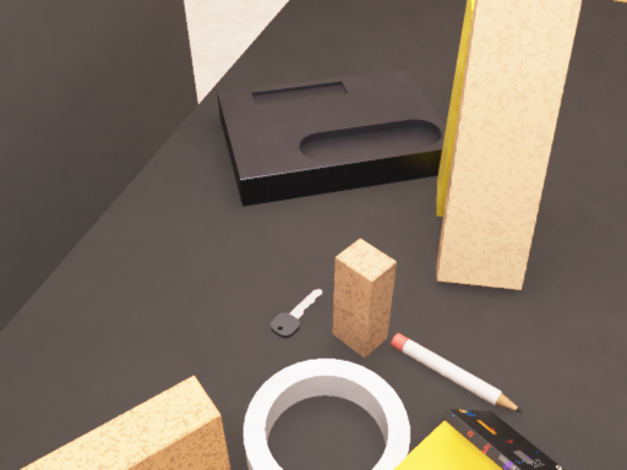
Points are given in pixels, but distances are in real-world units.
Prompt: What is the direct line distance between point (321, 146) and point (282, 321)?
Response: 19.9 cm

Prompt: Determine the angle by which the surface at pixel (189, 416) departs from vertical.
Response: 90 deg

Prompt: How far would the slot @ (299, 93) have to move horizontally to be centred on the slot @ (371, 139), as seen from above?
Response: 10.6 cm

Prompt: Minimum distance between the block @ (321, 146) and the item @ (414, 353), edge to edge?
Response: 17.4 cm

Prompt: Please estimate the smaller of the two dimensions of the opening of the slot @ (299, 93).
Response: 2.4 cm

